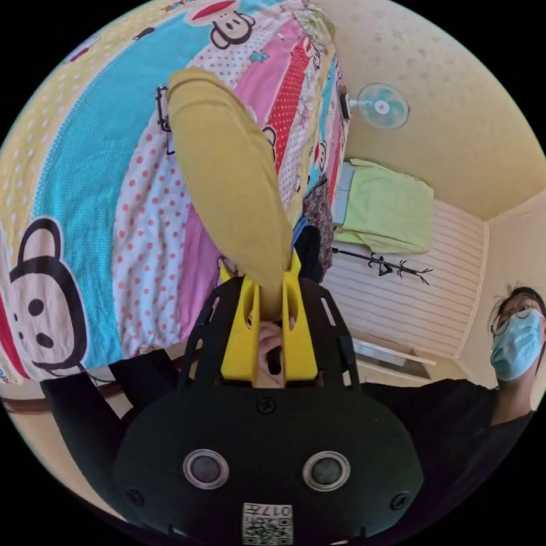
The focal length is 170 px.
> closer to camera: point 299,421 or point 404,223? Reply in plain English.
Point 299,421 is the nearer one.
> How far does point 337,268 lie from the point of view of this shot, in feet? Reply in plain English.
Somewhere near 7.7 feet.
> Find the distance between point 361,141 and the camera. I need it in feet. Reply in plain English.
4.5 feet, roughly.
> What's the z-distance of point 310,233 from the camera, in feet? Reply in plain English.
Close to 2.2 feet.
